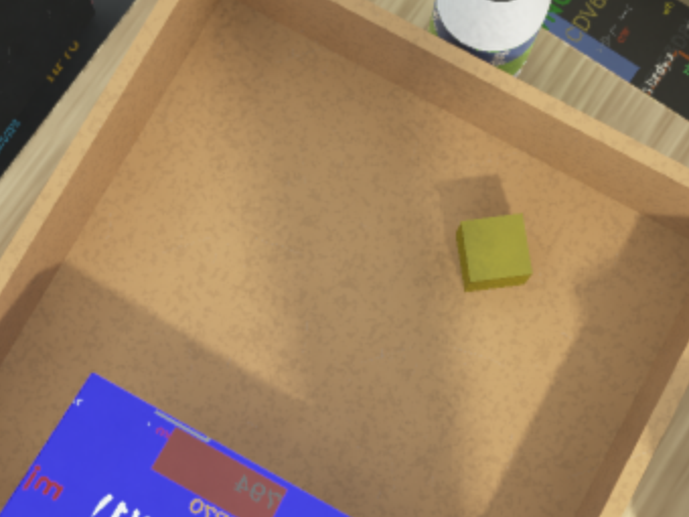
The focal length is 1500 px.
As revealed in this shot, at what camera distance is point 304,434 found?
29.26 inches

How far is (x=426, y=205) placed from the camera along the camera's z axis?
0.766 metres

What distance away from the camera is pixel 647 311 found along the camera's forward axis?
0.758m

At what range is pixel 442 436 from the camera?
744 millimetres

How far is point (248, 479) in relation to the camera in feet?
2.114

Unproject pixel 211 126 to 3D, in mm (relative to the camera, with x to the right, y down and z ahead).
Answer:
(-69, -68, 772)

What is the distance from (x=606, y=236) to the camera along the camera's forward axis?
30.12 inches

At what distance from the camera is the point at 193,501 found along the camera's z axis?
2.072 ft

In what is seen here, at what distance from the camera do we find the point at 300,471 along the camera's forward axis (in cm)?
74.0

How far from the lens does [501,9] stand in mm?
687

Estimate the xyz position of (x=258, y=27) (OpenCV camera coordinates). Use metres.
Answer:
(-0.045, -0.121, 0.783)
